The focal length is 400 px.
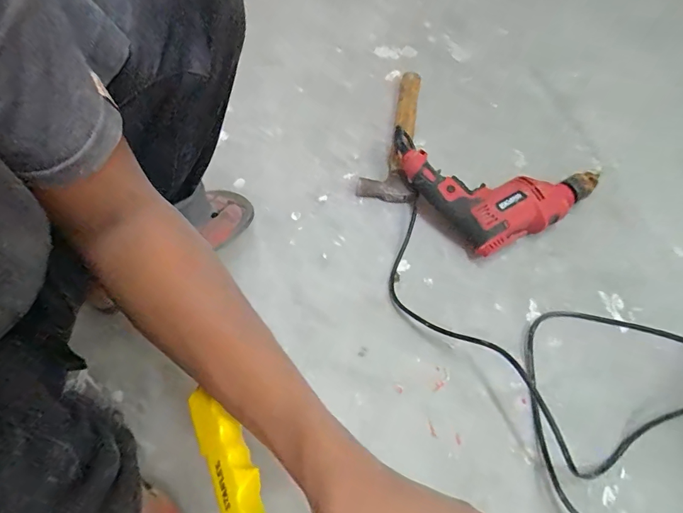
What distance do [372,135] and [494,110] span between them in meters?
0.24

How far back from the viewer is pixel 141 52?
0.910 ft

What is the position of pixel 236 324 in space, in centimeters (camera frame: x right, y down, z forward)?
(-7.0, 4.5, 27.2)

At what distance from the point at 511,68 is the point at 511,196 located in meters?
0.50

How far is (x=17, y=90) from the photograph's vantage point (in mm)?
207

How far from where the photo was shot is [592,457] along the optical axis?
0.48m

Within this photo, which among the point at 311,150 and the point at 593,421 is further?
the point at 311,150

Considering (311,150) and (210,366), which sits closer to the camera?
(210,366)

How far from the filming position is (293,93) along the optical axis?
754 mm

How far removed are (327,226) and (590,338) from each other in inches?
15.78

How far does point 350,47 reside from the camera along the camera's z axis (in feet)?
2.59

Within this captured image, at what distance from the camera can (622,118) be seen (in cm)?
106.6

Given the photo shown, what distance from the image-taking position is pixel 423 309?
22.79 inches

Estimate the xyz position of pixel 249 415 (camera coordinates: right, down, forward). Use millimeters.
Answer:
(-56, 96, 249)

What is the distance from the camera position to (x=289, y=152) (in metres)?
0.70

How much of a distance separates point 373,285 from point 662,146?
94.6cm

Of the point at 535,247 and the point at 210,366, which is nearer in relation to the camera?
the point at 210,366

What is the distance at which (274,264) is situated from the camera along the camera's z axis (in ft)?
2.02

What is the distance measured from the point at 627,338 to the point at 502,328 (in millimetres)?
166

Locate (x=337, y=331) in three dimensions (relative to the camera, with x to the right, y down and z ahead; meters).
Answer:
(-0.006, 0.105, 0.573)

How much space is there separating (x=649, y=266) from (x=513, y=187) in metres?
0.22

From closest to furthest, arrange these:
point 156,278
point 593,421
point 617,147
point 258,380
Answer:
point 258,380 → point 156,278 → point 593,421 → point 617,147

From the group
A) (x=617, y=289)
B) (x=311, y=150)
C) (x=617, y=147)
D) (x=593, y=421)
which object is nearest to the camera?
(x=593, y=421)
